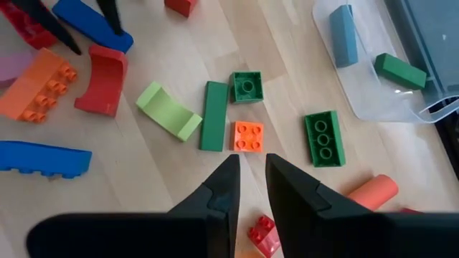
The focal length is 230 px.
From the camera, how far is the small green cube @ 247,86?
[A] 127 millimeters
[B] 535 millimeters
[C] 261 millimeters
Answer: [C] 261 millimeters
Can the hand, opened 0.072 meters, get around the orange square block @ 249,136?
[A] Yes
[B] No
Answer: [A] Yes
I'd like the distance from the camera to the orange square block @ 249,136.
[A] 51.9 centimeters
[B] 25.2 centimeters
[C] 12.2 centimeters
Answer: [B] 25.2 centimeters
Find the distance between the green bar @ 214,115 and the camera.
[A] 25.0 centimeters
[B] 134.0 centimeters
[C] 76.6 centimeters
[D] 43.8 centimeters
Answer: [A] 25.0 centimeters
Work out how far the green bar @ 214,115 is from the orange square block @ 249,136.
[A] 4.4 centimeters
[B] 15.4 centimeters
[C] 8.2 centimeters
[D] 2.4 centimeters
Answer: [A] 4.4 centimeters
